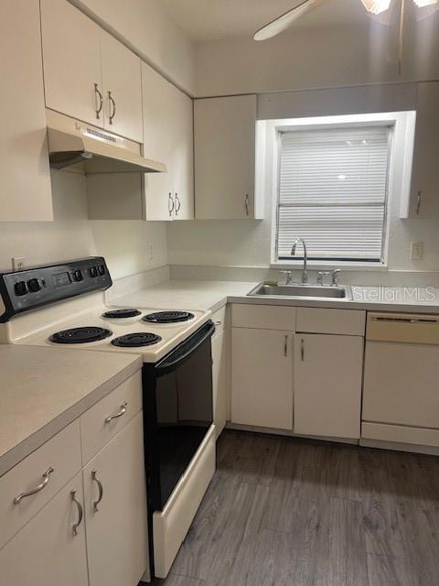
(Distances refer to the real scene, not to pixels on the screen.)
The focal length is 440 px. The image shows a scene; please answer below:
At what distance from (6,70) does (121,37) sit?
81 centimetres

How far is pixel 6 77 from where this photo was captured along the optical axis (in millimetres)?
1293

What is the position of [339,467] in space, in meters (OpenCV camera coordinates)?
(0.67, 0.96, 2.42)

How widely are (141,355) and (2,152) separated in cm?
76

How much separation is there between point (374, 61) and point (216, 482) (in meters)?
2.54

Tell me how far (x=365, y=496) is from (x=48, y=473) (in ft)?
5.58

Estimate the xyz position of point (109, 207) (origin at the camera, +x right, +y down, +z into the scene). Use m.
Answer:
(-0.57, -0.44, 2.25)

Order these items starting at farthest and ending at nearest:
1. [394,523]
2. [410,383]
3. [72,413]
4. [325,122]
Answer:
[325,122], [410,383], [394,523], [72,413]

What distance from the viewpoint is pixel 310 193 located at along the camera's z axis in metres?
3.12

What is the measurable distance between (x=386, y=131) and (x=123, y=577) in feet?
9.41

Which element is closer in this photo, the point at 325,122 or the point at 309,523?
the point at 309,523

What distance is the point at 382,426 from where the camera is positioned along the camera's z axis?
8.34 feet

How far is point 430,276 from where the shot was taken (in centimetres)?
289

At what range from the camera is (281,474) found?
2.36m

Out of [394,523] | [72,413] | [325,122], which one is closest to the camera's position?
[72,413]

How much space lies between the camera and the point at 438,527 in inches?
76.4

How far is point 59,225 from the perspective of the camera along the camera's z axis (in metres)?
2.05

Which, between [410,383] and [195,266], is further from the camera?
[195,266]

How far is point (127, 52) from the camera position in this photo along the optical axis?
6.61 ft

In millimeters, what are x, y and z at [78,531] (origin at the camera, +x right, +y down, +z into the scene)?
(-378, 637, 1173)

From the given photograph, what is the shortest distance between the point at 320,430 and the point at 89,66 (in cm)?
224

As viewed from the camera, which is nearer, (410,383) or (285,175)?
(410,383)

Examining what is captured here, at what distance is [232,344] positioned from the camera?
2688mm
